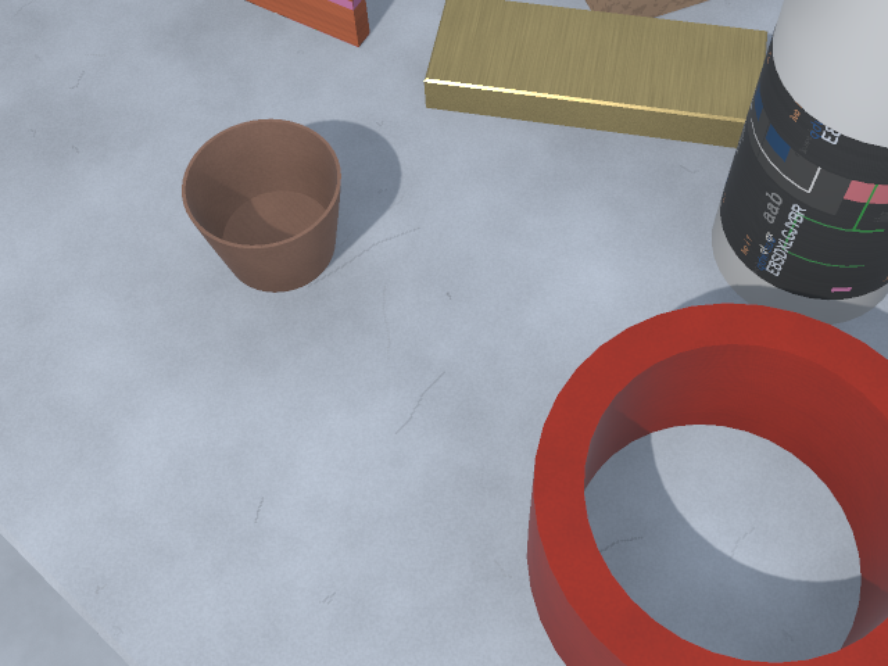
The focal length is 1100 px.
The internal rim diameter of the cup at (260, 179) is 0.044m.
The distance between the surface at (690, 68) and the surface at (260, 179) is 0.142m.
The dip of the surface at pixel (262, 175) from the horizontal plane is 80 deg.
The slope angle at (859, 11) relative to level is 61 deg.
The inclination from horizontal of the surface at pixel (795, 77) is 90 deg.
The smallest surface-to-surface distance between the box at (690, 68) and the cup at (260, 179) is 0.049m.
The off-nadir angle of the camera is 29 deg.
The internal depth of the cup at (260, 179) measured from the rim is 0.028m.
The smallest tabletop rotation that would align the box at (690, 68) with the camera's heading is 75 deg.
